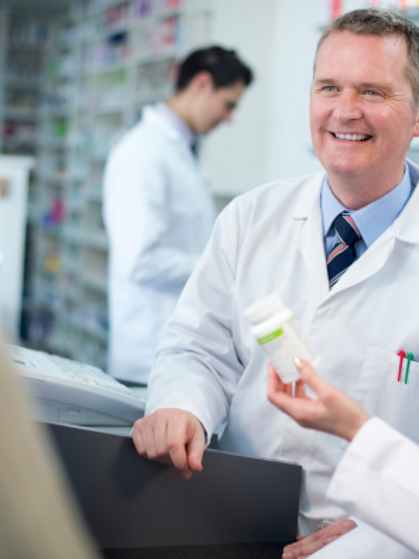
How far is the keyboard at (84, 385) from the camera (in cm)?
156.1
